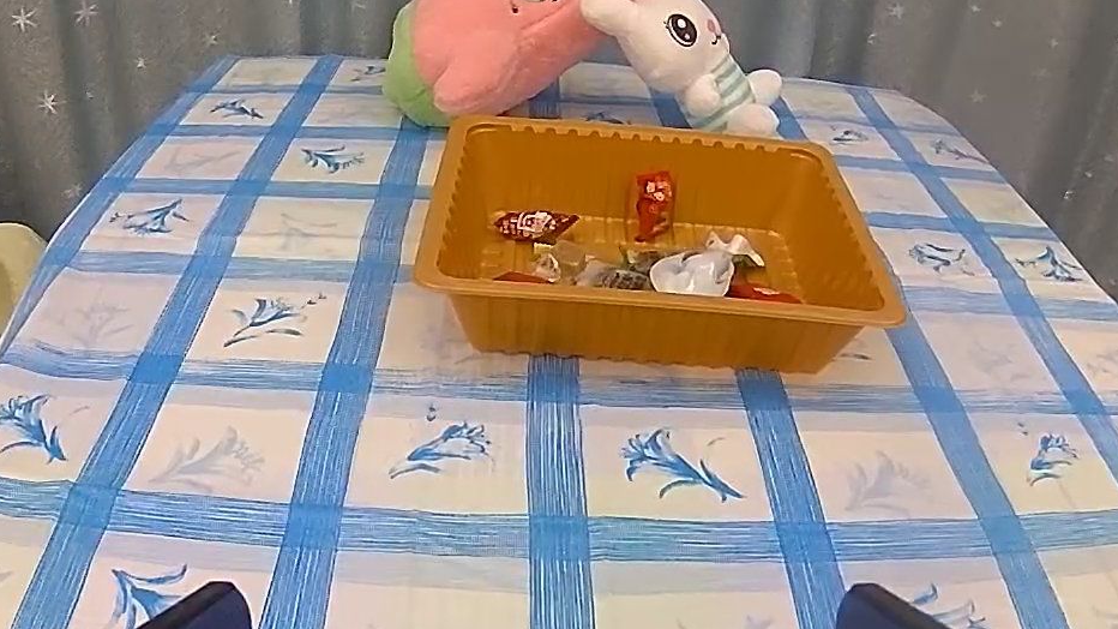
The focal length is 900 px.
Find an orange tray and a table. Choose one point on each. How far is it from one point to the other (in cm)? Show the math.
Orange tray: at (666, 335), depth: about 49.6 cm
Table: at (450, 527), depth: about 41.6 cm
Difference across the image: about 14.6 cm
Depth difference = 49.6 - 41.6 = 8.0 cm
Straight-line distance = sqrt(difference across the image^2 + depth difference^2) = sqrt(14.6^2 + 8.0^2) = 16.6 cm
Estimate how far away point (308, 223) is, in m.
0.622
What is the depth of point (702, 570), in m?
0.402
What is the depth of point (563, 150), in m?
0.617
